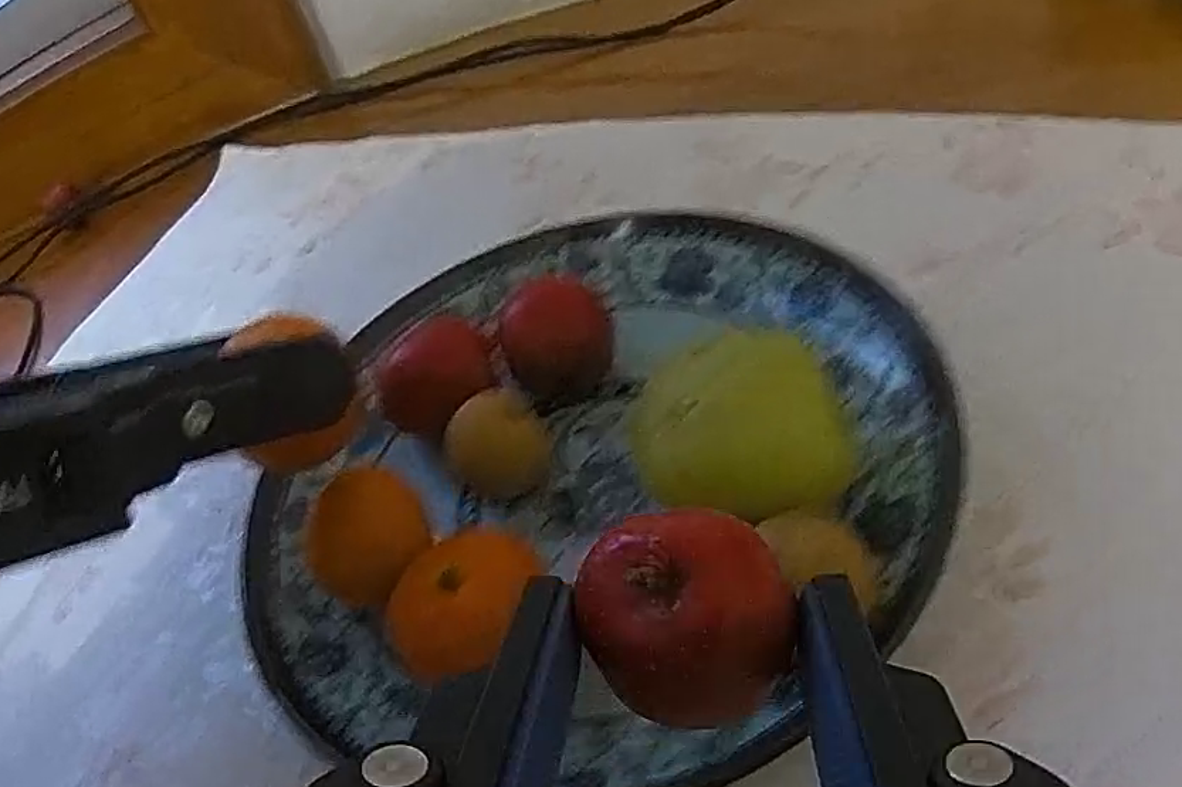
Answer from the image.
In image terms, the vertical direction the green pear seen at (742, 426) must move to reach the red apple seen at (678, 599) is down.
the depth move for the green pear seen at (742, 426) to reach the red apple seen at (678, 599), relative to the camera, is closer
